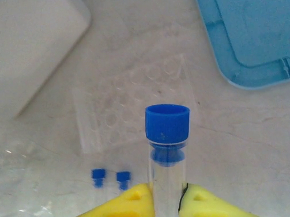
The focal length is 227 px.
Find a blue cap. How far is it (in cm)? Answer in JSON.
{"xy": [167, 122], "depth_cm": 7.3}
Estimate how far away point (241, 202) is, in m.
0.23
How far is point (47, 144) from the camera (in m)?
0.29
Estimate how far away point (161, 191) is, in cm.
8.4
